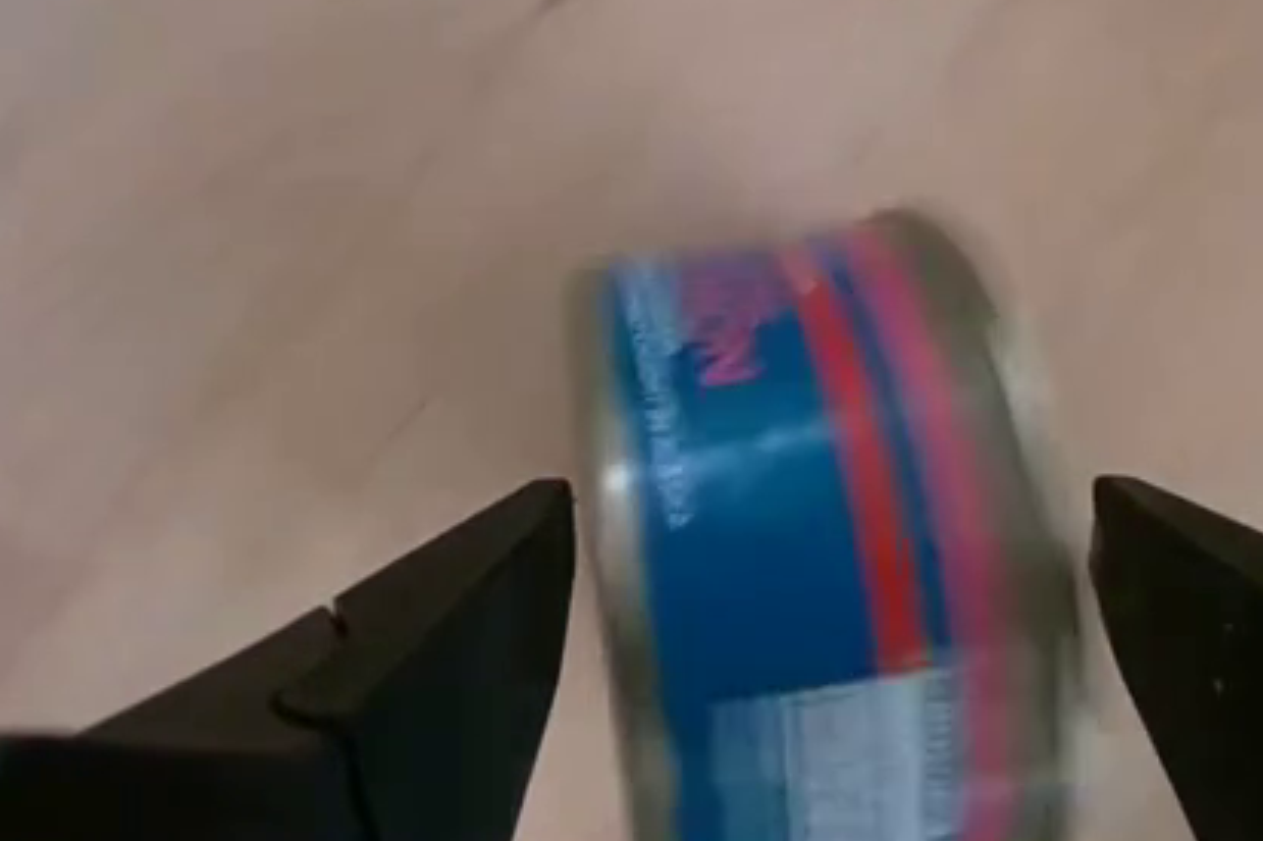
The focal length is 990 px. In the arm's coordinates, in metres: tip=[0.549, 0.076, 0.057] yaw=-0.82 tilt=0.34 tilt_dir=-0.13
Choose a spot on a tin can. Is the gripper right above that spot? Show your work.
Tin can: pixel (818, 567)
Spot straight below the gripper: (846, 521)
Error right in the picture ≈ -0.006 m
Error up in the picture ≈ -0.002 m
Picture right, in the arm's axes = (cos(yaw), sin(yaw)) = (cos(-0.82), sin(-0.82)) = (0.682, -0.731)
Picture up, in the arm's axes = (-sin(yaw), cos(yaw)) = (0.731, 0.682)
Move = error right × picture right + error up × picture up = -0.006 × (0.682, -0.731) + (-0.002) × (0.731, 0.682) = (-0.006, 0.003) m
New position = tip + move = (0.549, 0.076) + (-0.006, 0.003) = (0.543, 0.079) m
Distance to move = √((-0.006)² + 0.003²) = 0.007 m
Lined up (within 0.02 m)? 0.007 < 0.02, so yes
